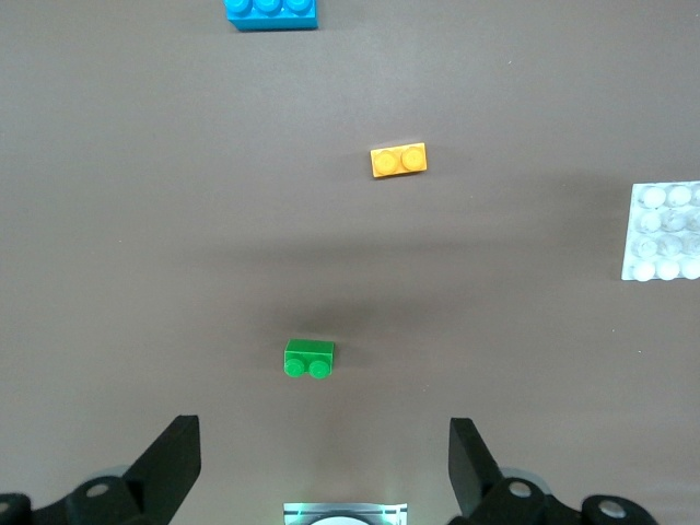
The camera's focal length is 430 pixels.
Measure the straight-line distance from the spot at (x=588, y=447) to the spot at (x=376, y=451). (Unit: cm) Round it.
32 centimeters
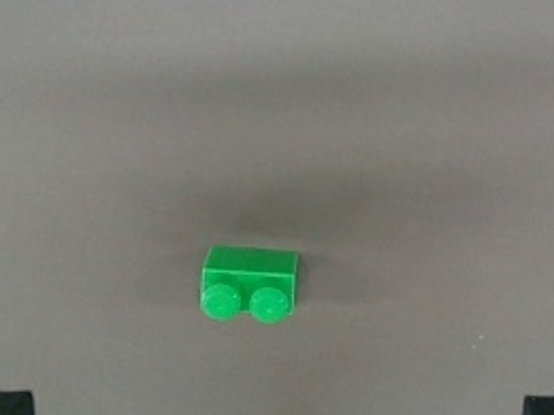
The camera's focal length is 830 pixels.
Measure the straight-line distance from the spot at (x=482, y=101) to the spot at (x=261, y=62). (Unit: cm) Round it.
15 centimeters
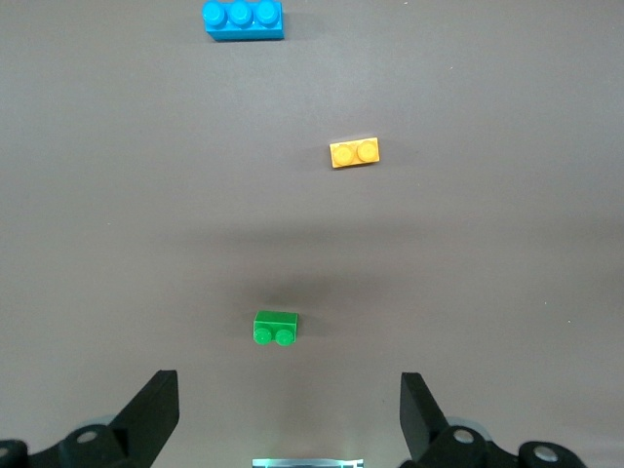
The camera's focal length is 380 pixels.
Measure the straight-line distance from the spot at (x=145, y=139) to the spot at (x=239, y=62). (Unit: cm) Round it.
17 centimeters
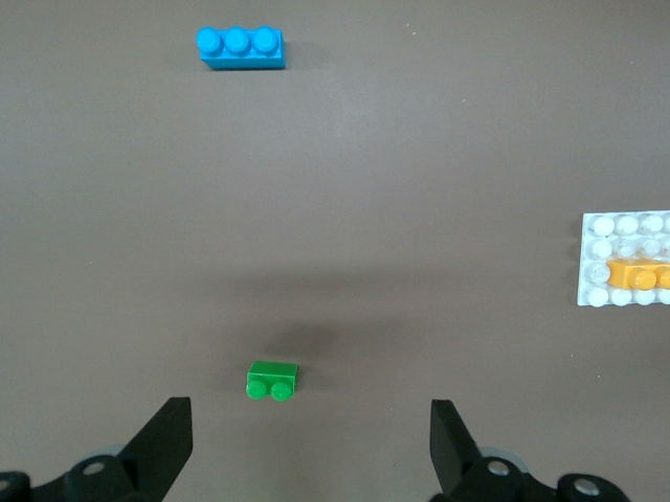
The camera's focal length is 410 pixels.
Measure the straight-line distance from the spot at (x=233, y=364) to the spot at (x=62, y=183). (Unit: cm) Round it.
33 centimeters
